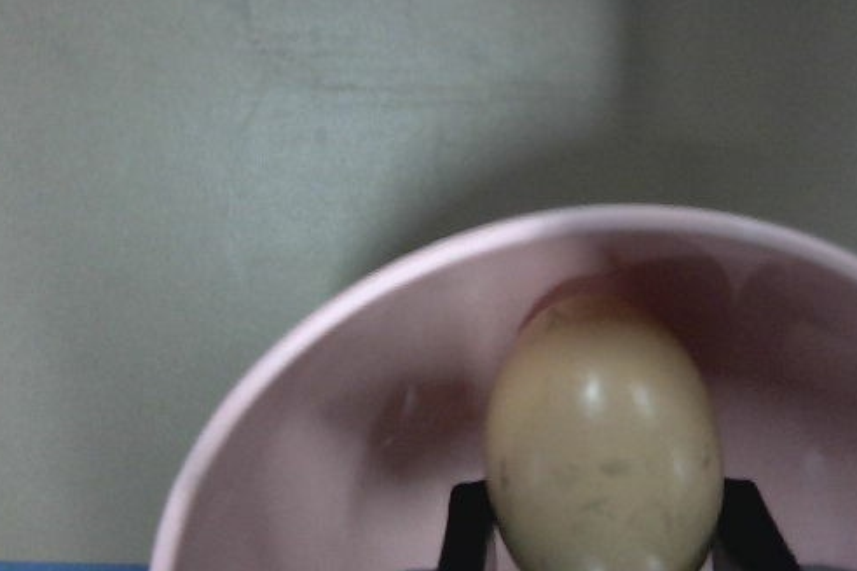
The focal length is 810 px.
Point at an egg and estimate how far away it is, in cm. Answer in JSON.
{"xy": [601, 442], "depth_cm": 13.3}
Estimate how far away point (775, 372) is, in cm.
15.0
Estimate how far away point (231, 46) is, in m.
0.148
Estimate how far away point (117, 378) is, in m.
0.164
